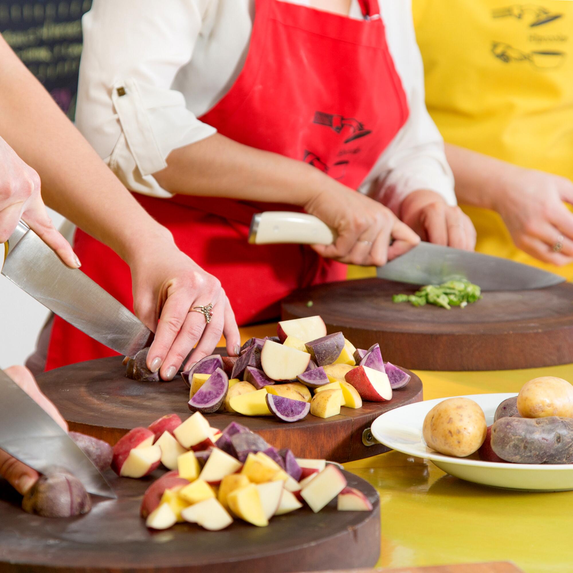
Q1. What's the z-distance of the purple whole potato located at x=57, y=495 from the camera? Report lengths in m.
A1. 0.96 meters

Q2. At what distance from the camera does the round wooden cutting board located at x=149, y=402 appear? Report lengths in m.
A2. 1.23 meters

Q3. depth of the point at x=68, y=142
Report lengths in m.
A3. 1.42 meters

Q4. Along the viewing direction, how far away is the point at x=225, y=216? Report lengths in m.
A4. 1.83 meters

Q5. So how far is the round wooden cutting board located at x=149, y=402 from the purple whole potato located at x=57, y=495? Report lengths in m.
A5. 0.28 meters

Q6. How far away from the viewer does the point at x=245, y=291 sit? Report lengths in m.
A6. 1.84 meters

